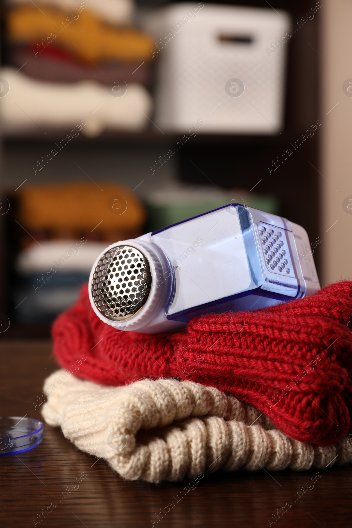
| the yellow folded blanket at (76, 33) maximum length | 0.3 m |
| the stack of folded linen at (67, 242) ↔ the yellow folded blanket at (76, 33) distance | 0.4 m |
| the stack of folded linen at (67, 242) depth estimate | 1.7 m |
